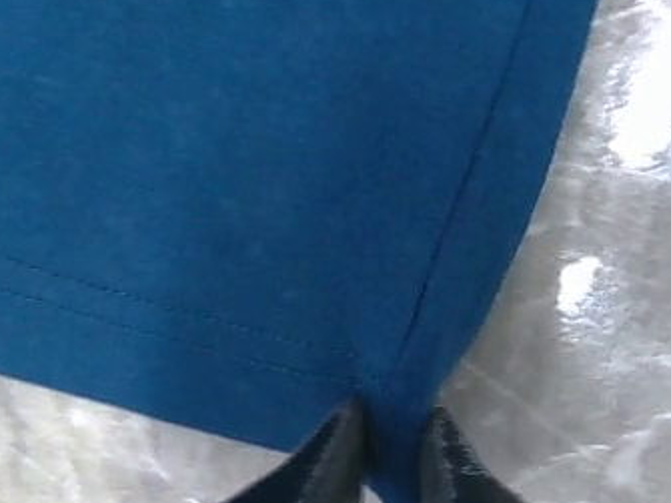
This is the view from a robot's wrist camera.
depth from camera for the surface at (445, 93)
Measure in metres. Answer in a sentence.
It's roughly 0.129 m from the lens.
Camera-to-surface at (615, 467) range (metres)? Tell me briefly.
Somewhere near 0.147 m.
depth of the surface at (363, 105)
Measure in metres. Answer in a sentence.
I'd estimate 0.132 m.
Depth reading at the surface at (175, 417) (metres)? Tell me briefly.
Looks like 0.158 m.
Give me the direct distance from the surface at (95, 165) to the surface at (379, 303). Measure in metres. Answer in a sentence.
I'd say 0.055 m.
How far from the surface at (175, 417) is the surface at (25, 219) (metres)? Answer in a sentence.
I get 0.046 m.
i need the depth for the surface at (379, 303)
Measure in metres. Tell me briefly.
0.143 m from the camera.
